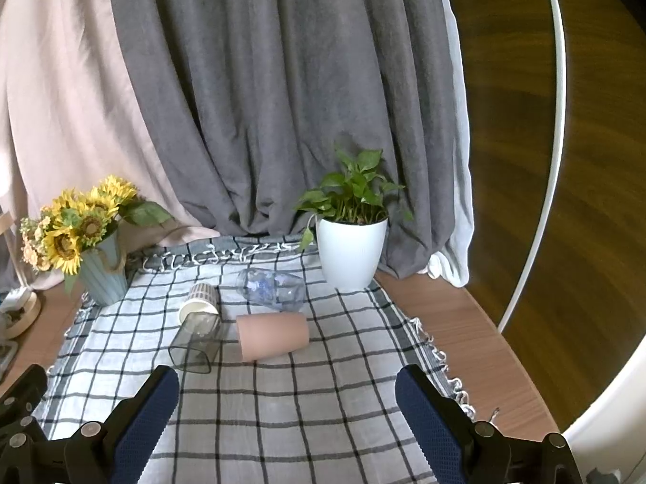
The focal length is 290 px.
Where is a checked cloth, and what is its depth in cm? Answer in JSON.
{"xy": [283, 450], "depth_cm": 31.8}
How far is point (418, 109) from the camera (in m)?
0.412
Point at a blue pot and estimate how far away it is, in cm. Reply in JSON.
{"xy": [101, 272], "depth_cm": 52.8}
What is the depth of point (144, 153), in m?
0.592
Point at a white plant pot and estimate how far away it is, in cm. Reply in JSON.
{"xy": [349, 249], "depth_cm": 50.4}
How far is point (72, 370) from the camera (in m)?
0.423
